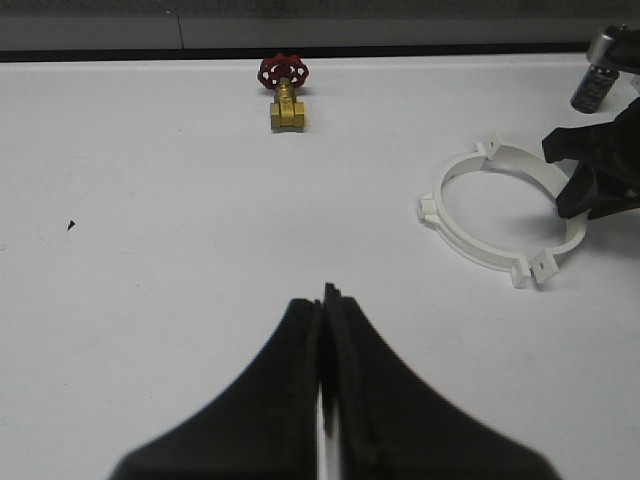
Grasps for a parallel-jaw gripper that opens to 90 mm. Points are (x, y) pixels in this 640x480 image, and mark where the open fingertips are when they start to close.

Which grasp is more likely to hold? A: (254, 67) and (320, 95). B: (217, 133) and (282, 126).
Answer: A

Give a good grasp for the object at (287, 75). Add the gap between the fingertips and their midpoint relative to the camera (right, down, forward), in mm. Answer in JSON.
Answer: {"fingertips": [[263, 100], [305, 99]], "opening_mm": 43, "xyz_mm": [-37, -120, 503]}

